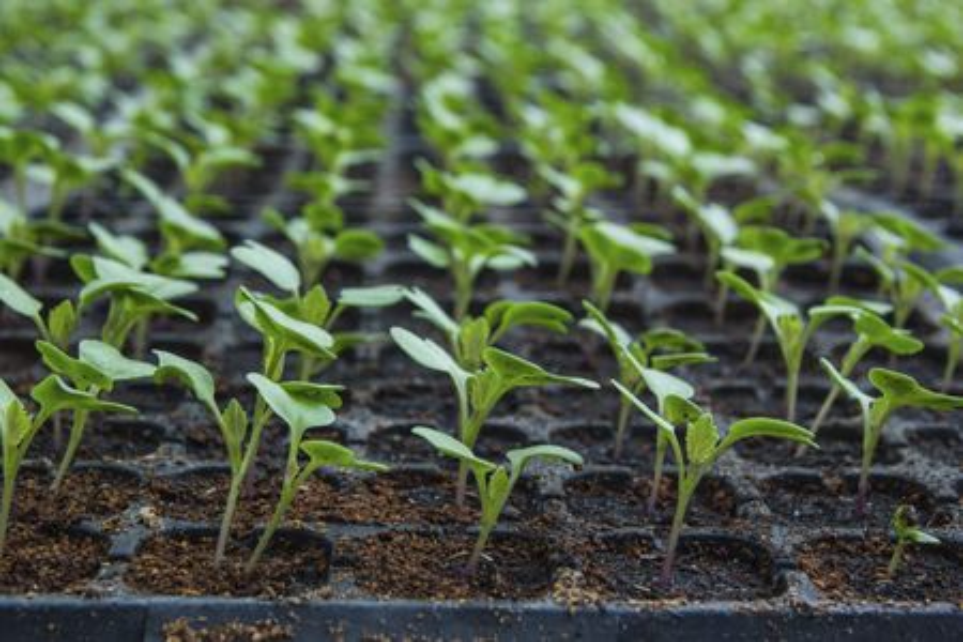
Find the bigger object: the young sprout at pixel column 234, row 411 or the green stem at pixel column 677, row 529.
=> the young sprout
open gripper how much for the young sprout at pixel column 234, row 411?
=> 2.8cm
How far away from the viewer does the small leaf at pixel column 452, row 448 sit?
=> 33.7cm
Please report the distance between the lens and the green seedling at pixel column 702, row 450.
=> 35.3cm
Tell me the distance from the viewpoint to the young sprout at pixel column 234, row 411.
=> 35.0cm
